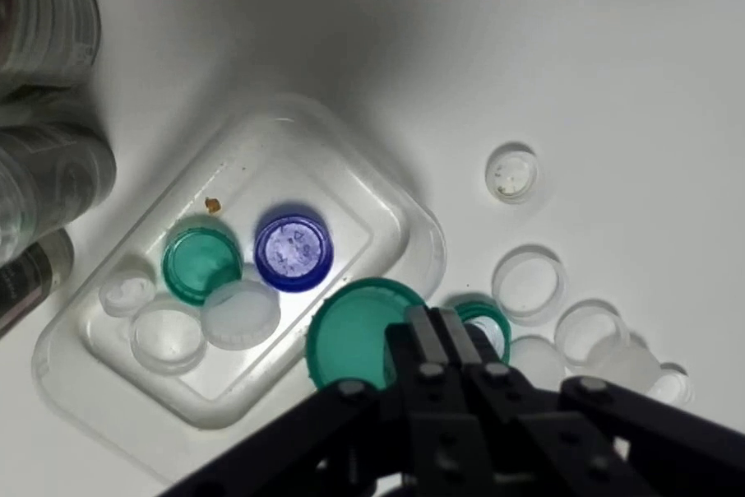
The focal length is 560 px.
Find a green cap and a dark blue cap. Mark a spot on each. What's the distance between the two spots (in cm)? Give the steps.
Green cap: at (200, 258), depth ≈ 28.1 cm
Dark blue cap: at (295, 248), depth ≈ 28.5 cm
Difference in the image plane ≈ 4.8 cm
Depth difference = 28.5 - 28.1 = 0.4 cm
Total distance = sqrt(difference in the image plane^2 + depth difference^2) = sqrt(4.8^2 + 0.4^2) = 4.8 cm
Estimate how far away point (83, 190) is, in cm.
22.9
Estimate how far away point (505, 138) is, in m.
0.29
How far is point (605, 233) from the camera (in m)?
0.31
